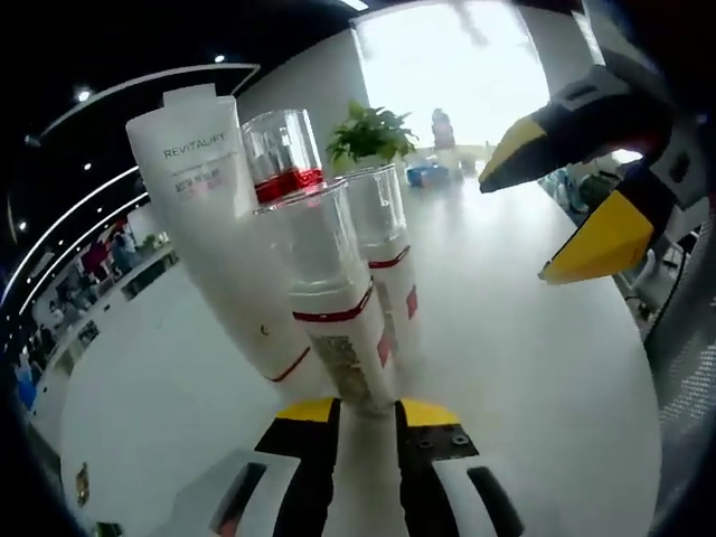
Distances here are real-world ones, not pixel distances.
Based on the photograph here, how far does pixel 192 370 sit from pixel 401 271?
23.4cm

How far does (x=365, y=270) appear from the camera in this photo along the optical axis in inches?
3.19

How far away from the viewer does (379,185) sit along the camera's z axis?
89 mm

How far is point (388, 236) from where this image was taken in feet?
0.330

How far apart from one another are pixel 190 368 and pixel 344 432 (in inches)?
7.50

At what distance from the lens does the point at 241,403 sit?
149mm

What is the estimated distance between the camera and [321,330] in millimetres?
80

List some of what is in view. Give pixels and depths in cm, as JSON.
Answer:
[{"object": "red collar", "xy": [284, 186], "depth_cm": 10.9}, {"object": "white tube", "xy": [213, 225], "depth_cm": 8.0}]

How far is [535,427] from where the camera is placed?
0.091 metres

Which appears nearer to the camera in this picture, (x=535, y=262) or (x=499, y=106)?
(x=535, y=262)

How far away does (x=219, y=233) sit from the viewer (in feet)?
0.274

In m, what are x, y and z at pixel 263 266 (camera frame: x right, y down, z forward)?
(-0.051, -0.012, 0.106)

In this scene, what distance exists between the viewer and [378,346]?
0.091 m

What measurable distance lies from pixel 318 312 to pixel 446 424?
65 millimetres

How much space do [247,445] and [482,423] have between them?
14.8 centimetres

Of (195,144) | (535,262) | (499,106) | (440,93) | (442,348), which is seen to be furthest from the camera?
(440,93)

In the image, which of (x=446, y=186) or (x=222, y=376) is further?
(x=446, y=186)

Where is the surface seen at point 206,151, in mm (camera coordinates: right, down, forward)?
(-70, -60, 71)
